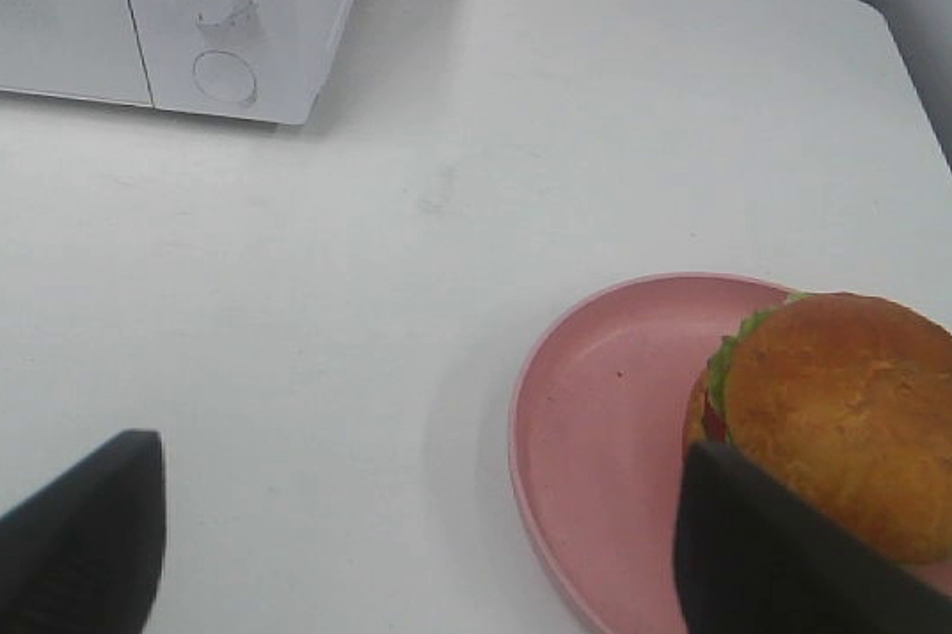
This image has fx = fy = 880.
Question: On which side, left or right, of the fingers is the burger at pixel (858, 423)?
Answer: right

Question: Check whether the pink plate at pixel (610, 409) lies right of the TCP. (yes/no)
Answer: yes

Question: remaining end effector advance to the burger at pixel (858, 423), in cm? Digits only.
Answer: 15.7

